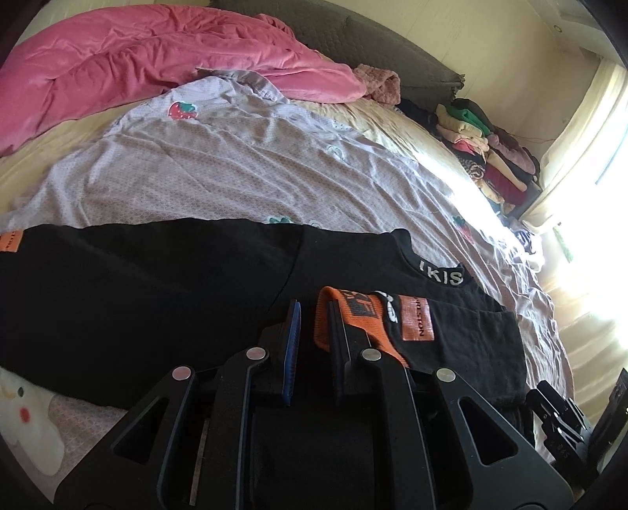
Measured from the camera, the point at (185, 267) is 14.8 cm away.
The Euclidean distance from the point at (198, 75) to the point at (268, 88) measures 17.4 cm.
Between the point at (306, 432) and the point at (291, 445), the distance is 1.3 cm.
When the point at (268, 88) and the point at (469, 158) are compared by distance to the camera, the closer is the point at (268, 88).
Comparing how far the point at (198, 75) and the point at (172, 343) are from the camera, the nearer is the point at (172, 343).
